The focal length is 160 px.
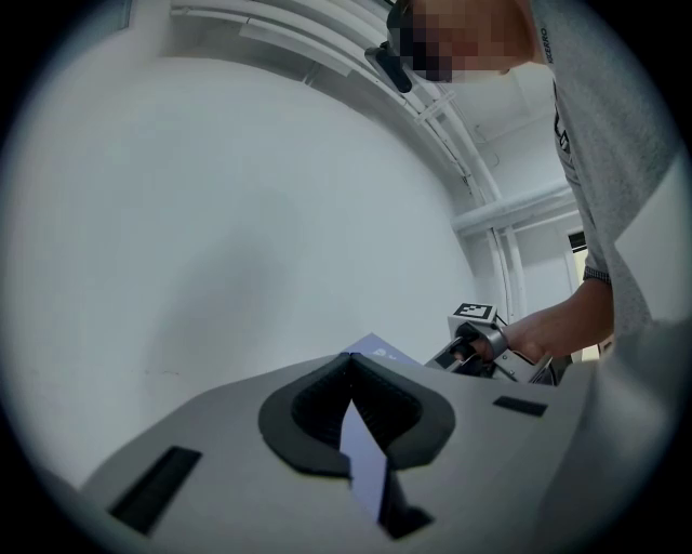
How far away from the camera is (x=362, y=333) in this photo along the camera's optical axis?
54.9 cm

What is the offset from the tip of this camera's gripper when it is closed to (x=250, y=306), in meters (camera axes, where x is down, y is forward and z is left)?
(0.028, 0.254, 0.244)

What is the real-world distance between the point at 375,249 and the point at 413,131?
4.382 feet

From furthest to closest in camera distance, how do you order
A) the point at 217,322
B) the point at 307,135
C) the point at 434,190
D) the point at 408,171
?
the point at 434,190, the point at 408,171, the point at 307,135, the point at 217,322

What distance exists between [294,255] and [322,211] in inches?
7.86

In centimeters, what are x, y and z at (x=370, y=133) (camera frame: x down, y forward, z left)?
(-90.6, 85.9, -15.5)

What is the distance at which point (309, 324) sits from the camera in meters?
0.448

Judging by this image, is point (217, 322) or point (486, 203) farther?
point (486, 203)

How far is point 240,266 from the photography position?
0.368m

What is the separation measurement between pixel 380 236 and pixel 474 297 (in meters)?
1.390

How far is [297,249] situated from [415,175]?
3.601 feet

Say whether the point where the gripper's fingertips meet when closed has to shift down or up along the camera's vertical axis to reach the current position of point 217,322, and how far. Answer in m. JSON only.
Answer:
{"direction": "down", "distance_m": 0.060}

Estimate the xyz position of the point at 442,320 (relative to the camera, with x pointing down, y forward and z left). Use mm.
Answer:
(292, 905, -597)

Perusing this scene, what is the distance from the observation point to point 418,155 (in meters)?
1.208

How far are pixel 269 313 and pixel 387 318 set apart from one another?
1.452 feet

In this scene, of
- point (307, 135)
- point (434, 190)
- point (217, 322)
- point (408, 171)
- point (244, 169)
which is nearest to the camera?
point (217, 322)

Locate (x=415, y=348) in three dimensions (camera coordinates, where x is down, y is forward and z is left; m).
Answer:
(0.361, 0.709, -0.333)

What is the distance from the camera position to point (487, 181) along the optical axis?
1.084 metres

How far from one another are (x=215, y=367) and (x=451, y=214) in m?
1.832

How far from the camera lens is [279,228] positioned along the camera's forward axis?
0.447 metres

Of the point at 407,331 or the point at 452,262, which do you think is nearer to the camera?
the point at 407,331

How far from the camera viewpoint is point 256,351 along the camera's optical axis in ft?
1.149

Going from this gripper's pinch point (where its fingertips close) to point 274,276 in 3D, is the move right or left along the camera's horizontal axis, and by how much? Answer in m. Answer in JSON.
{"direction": "left", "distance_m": 0.201}

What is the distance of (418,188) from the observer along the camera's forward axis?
40.70 inches

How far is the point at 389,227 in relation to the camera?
2.468 feet

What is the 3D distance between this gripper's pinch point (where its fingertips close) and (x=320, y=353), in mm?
391
